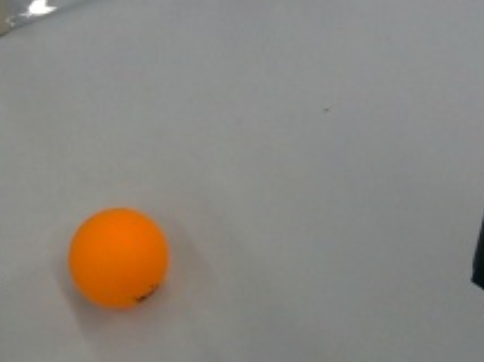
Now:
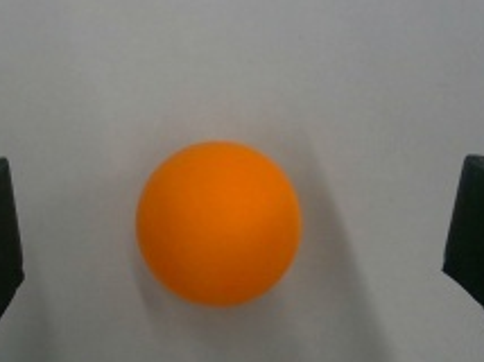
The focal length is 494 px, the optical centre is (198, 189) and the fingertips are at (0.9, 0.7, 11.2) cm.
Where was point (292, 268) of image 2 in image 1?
[168, 278]
